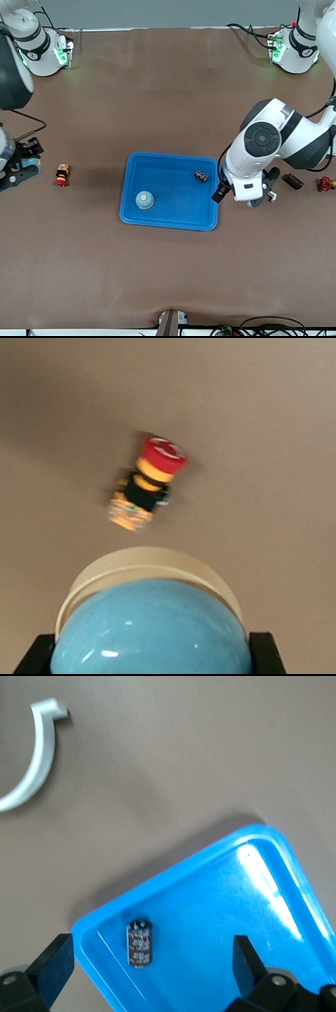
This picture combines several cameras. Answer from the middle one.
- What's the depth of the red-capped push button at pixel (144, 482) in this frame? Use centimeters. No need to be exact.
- Around 39 cm.
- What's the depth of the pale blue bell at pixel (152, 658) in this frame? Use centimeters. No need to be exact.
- Around 12 cm.
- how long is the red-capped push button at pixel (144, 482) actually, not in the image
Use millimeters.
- Around 82 mm.
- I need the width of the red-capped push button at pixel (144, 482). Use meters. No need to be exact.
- Around 0.04 m.
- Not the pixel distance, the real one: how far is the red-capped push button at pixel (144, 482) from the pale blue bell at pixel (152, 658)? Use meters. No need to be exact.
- Around 0.28 m.
